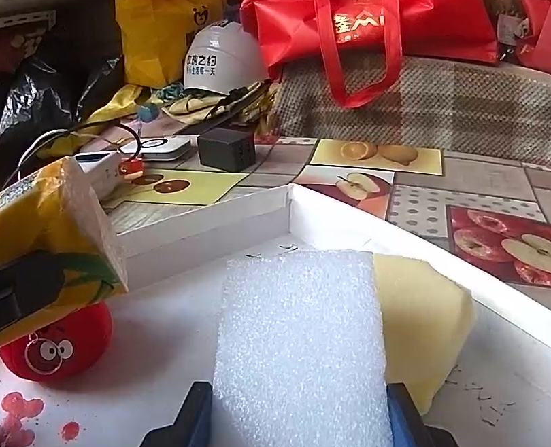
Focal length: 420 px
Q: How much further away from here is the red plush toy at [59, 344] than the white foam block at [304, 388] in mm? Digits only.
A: 72
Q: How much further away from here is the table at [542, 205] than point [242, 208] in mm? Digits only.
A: 73
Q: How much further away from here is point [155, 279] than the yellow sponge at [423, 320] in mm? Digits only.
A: 120
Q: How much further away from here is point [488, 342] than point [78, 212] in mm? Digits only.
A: 73
